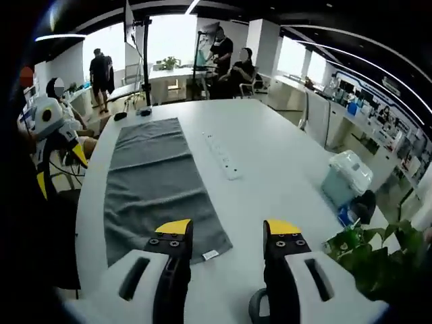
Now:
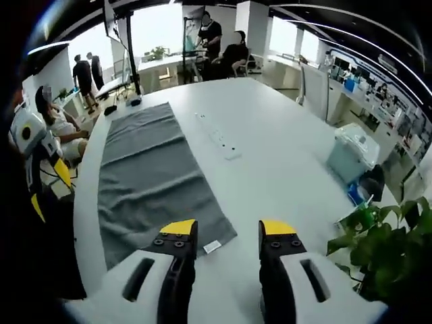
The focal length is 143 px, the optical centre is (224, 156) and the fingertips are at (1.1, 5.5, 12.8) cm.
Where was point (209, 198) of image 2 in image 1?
[210, 213]
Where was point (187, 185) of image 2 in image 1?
[192, 199]
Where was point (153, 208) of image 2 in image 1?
[159, 218]
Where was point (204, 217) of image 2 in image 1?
[204, 228]
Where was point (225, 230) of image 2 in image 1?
[223, 242]
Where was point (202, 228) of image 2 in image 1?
[202, 238]
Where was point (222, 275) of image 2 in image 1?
[218, 282]
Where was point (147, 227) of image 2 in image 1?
[151, 232]
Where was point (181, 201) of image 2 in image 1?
[185, 213]
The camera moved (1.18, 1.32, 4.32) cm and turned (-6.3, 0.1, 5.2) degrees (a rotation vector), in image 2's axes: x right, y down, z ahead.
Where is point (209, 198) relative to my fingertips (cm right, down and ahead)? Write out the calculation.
Same point in image 1: (210, 213)
Lens distortion: small
With the camera's turn undone = (210, 213) rotated by (6.3, -0.1, -5.2) degrees = (215, 196)
Parallax in x = 215 - 209 = 6 px, too small to triangulate
Estimated depth ~ 32.9 cm
Right of the camera ~ -3.5 cm
Down from the camera ~ 10.1 cm
Offset = (right, down, depth) - fingertips = (-3.5, 10.1, 32.9) - (1.1, 5.5, 12.8) = (-4.6, 4.6, 20.1) cm
If I closed now, would that point be between the fingertips? no
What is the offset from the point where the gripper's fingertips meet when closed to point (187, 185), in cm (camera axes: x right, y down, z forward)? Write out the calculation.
Same point in image 1: (192, 199)
Lens distortion: small
With the camera's turn undone = (192, 199) rotated by (6.3, -0.1, -5.2) degrees = (196, 185)
Parallax in x = 196 - 187 = 9 px, too small to triangulate
Estimated depth ~ 35.0 cm
Right of the camera ~ -9.2 cm
Down from the camera ~ 7.4 cm
Offset = (right, down, depth) - fingertips = (-9.2, 7.4, 35.0) - (1.1, 5.5, 12.8) = (-10.3, 1.9, 22.2) cm
If I closed now, would that point be between the fingertips? no
